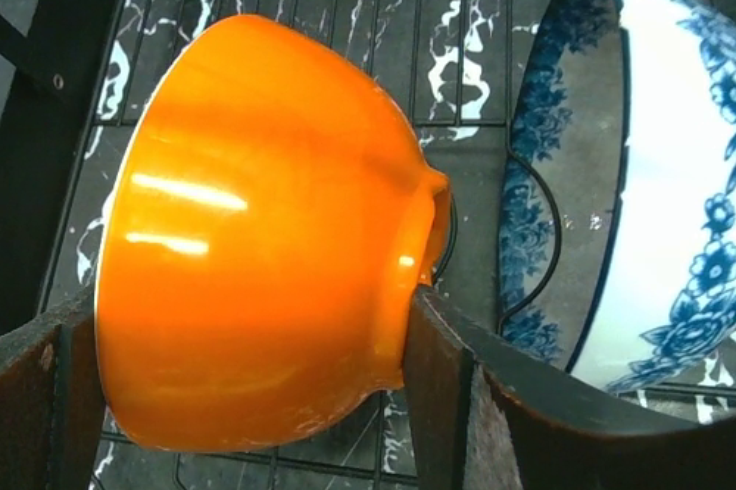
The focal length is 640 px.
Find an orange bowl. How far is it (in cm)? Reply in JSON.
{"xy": [280, 200], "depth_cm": 12.4}
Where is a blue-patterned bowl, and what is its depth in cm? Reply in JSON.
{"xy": [661, 149], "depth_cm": 12.0}
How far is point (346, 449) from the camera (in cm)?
23.2
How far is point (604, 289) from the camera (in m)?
0.124
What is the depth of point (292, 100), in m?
0.133
